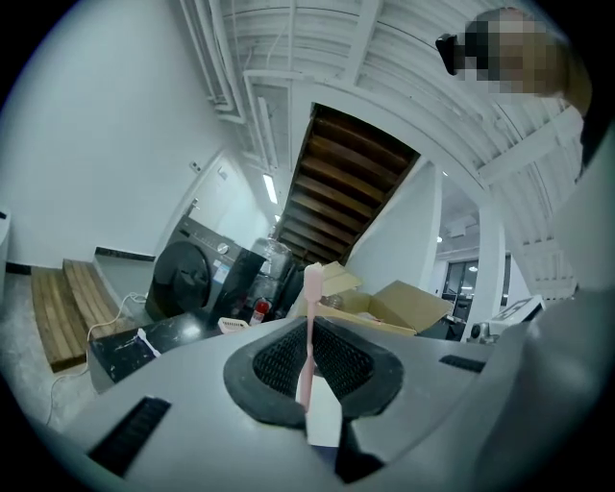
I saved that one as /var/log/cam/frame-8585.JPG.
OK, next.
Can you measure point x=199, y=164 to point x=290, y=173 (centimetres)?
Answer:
Somewhere around 152 cm.
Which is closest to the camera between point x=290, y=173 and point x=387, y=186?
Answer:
Point x=387, y=186 is closest.
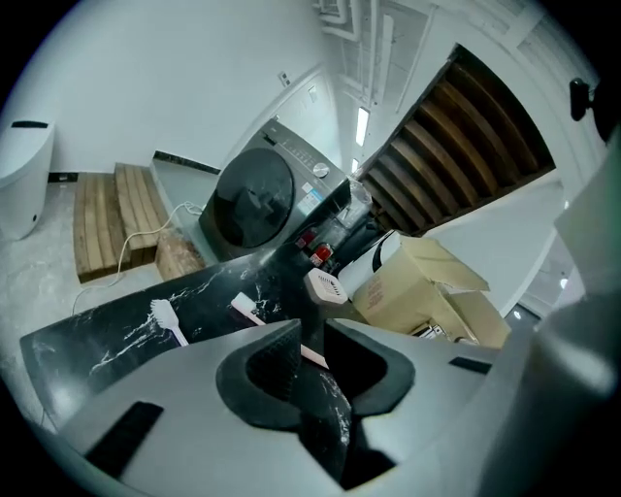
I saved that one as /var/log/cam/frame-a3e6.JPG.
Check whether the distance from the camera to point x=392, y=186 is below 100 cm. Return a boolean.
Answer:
False
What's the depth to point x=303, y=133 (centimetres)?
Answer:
About 219 cm.
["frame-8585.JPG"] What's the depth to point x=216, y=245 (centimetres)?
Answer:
79 cm, roughly.
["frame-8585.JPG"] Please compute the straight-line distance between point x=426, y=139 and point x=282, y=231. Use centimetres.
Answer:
The distance is about 239 cm.
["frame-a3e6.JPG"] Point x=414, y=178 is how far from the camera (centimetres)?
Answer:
Around 154 cm.
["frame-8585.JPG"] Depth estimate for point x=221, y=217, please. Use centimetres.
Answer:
273 cm or so.
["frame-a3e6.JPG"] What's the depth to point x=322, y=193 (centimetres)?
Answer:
Depth: 60 cm.
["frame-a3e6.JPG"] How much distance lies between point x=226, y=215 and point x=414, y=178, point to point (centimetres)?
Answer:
208 cm
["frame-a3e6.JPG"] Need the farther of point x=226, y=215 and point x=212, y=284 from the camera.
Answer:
Probably point x=226, y=215.
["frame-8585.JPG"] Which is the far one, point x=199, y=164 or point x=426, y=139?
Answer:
I think point x=199, y=164.
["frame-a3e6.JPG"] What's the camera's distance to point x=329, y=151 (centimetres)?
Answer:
I'd say 326 cm.
